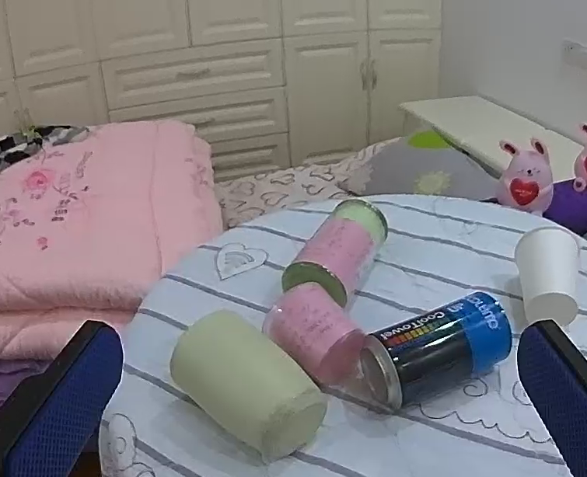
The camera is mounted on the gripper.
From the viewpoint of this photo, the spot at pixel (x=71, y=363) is nine centimetres away.
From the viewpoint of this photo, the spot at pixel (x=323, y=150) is two hundred twenty-four centimetres away.
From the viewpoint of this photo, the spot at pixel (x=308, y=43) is one hundred ninety-eight centimetres away.
